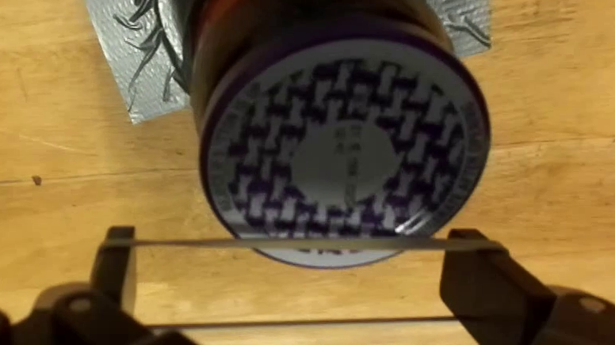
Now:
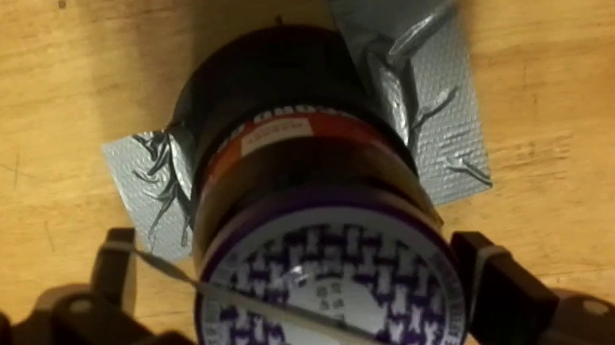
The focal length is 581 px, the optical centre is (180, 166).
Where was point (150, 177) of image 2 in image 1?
[133, 23]
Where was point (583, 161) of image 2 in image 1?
[586, 24]
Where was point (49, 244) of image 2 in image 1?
[22, 94]
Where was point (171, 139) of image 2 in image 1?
out of view
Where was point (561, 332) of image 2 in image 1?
on the gripper
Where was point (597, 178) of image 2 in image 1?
[597, 43]
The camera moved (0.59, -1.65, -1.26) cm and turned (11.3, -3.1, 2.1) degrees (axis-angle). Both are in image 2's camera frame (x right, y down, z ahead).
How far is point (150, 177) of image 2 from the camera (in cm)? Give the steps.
Same point in image 1: (133, 23)
Lens distortion: small
With the camera's turn undone = (133, 23) rotated by (-11.3, 3.1, -2.1) degrees = (163, 142)
Parallax in y = 142 - 177 = -35 px
Pixels from centre = 142 - 166 = -24 px
Depth = (focal length · move down - pixels from centre · move ahead) / parallax = (581 · (-1.65) - (-24) · (-1.26)) / (-35) = (-958.65 - 30.24) / (-35) = -988.89 / (-35) = 28.3 cm
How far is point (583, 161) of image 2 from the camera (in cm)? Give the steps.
Same point in image 1: (586, 24)
Lens distortion: small
With the camera's turn undone = (586, 24) rotated by (-11.3, 3.1, -2.1) degrees = (617, 123)
Parallax in y = 123 - 161 = -38 px
Pixels from centre = 123 - 166 = -43 px
Depth = (focal length · move down - pixels from centre · move ahead) / parallax = (581 · (-1.65) - (-43) · (-1.26)) / (-38) = (-958.65 - 54.18) / (-38) = -1012.83 / (-38) = 26.7 cm
